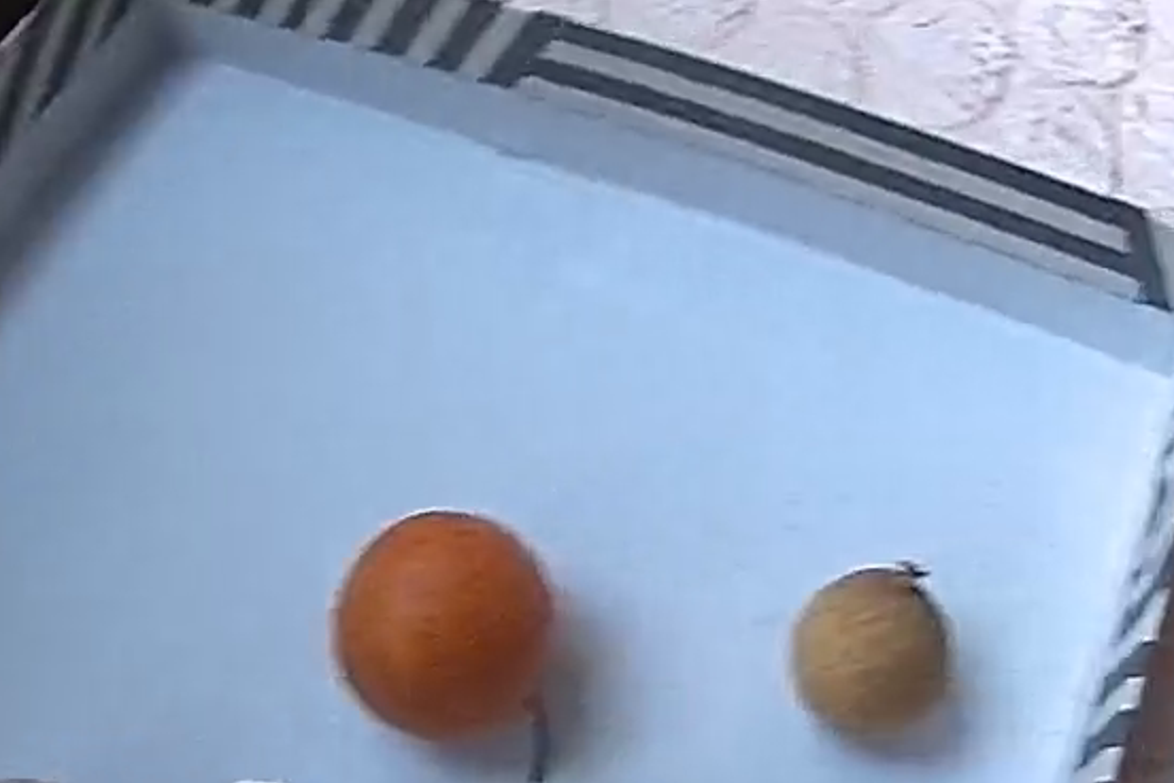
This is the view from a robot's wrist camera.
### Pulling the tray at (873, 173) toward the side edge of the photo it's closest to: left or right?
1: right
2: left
1: right

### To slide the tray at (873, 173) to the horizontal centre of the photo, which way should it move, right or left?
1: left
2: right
1: left

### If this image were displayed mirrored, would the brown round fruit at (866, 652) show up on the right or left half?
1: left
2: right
1: left

